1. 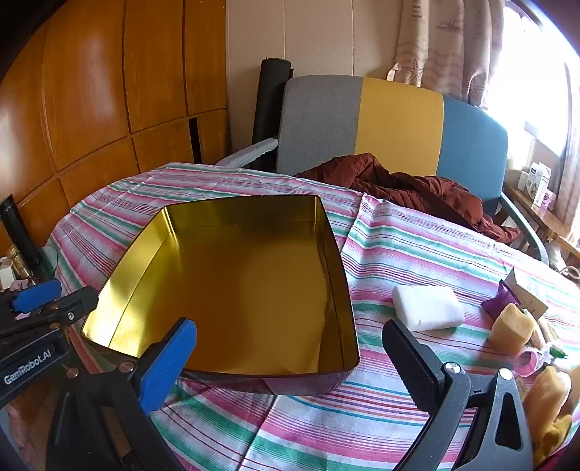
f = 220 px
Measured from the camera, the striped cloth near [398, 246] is 33.9 cm away.
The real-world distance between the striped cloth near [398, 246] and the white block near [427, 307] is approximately 13.7 cm.
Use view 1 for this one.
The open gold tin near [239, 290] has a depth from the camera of 27.4 cm.
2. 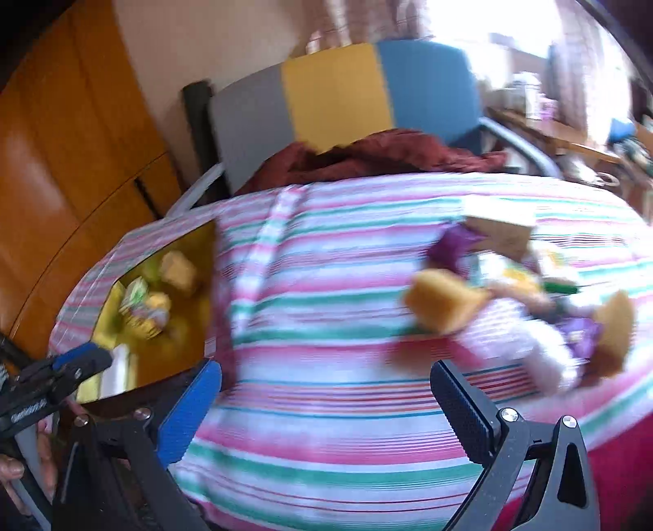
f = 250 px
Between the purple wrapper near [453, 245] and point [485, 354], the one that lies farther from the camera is the purple wrapper near [453, 245].
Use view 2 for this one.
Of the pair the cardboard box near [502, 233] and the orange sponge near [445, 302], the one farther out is the cardboard box.
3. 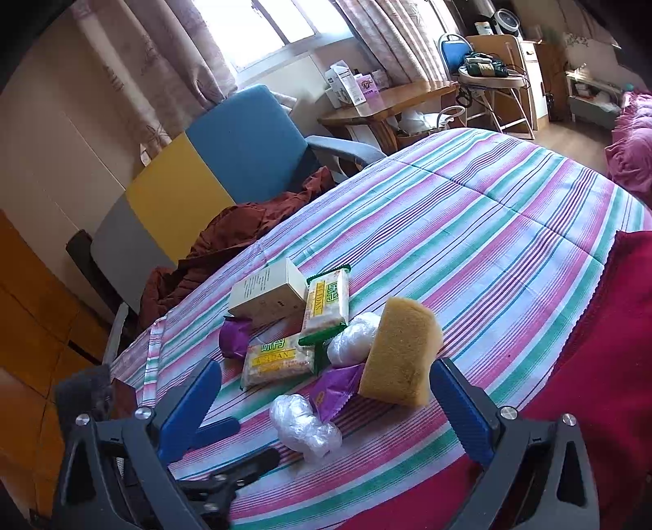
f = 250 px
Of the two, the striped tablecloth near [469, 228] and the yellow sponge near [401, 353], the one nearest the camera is the yellow sponge.
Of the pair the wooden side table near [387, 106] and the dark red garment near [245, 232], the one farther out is the wooden side table.
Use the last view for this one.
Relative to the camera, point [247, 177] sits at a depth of 90.2 cm.
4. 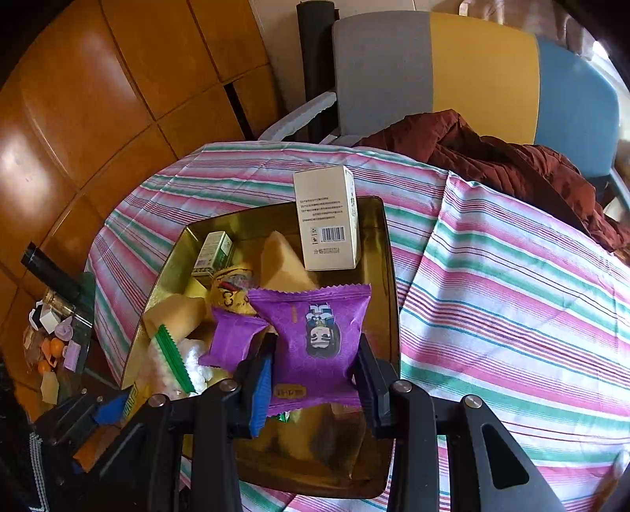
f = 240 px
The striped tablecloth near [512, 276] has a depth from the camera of 21.3 cm.
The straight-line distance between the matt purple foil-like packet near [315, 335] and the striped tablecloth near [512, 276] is 25.8 cm.
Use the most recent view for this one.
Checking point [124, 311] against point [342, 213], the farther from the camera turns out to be point [124, 311].
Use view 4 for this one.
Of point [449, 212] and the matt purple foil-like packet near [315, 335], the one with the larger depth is point [449, 212].
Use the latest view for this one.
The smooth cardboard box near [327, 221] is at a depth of 22.1 cm.
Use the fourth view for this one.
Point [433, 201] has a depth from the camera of 29.9 cm.
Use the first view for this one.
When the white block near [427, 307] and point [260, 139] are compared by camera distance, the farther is point [260, 139].
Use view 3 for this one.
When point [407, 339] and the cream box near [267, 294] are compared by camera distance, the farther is the cream box near [267, 294].
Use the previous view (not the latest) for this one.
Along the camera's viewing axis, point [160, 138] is 84.2 cm out.
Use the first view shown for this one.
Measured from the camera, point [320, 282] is 28.2 cm away.
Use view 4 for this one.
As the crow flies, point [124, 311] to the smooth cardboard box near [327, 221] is 37.8 cm.
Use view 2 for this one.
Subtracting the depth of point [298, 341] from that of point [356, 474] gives -9.9 cm.
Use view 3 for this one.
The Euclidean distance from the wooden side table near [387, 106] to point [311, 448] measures 101.1 cm.
